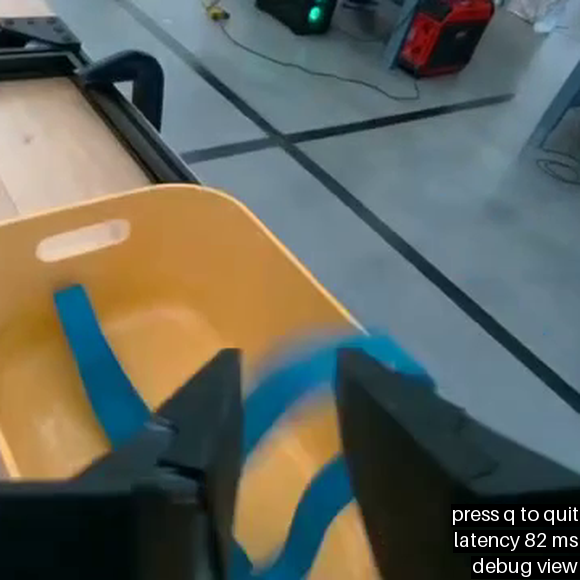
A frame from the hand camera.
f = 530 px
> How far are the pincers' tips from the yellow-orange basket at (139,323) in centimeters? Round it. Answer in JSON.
{"result_cm": 19}
